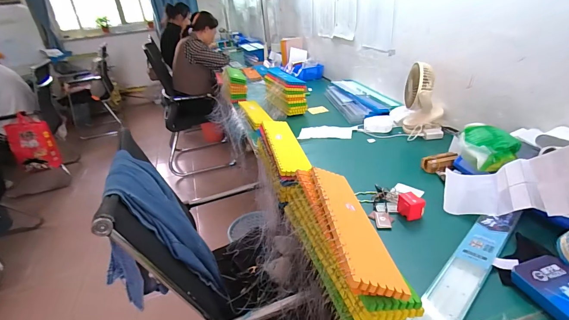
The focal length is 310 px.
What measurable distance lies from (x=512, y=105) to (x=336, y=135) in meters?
0.524

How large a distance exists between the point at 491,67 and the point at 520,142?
245 mm

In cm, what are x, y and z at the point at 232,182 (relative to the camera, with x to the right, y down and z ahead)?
(-46.3, 19.6, 277.6)

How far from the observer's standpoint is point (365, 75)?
160.1cm

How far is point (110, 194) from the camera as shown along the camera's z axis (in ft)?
1.803

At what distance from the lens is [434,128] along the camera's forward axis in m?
1.058

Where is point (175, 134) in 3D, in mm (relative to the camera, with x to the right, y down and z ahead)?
(-979, -226, 2814)

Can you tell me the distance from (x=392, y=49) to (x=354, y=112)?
1.037ft

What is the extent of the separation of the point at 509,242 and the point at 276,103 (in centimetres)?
110.9

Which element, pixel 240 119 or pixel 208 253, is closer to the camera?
pixel 208 253

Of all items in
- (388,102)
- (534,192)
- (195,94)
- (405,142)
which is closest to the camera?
(534,192)

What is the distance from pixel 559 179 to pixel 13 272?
7.947 feet

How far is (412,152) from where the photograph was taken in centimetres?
102.3

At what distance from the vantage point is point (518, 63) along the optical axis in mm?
818

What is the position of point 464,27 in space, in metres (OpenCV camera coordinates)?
(0.545, -0.401, 0.949)

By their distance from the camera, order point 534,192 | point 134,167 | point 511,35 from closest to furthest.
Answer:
point 534,192, point 134,167, point 511,35

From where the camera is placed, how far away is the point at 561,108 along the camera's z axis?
74.4 cm

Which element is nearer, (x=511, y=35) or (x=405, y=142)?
(x=511, y=35)

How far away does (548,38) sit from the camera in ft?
2.460

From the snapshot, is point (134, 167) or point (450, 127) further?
point (450, 127)

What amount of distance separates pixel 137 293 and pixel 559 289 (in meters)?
0.727

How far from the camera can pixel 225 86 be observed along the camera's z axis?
6.318 ft

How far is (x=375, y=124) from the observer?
3.859ft
